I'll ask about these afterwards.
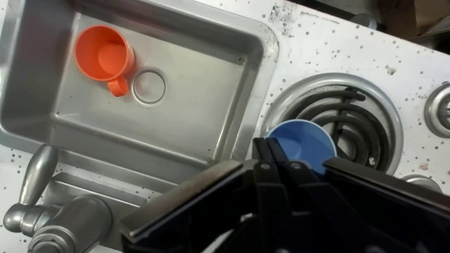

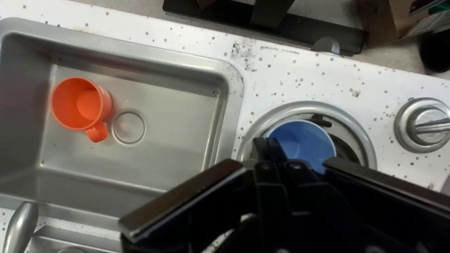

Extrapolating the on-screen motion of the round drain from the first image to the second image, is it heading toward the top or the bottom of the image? The bottom
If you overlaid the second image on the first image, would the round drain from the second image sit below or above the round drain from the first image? Below
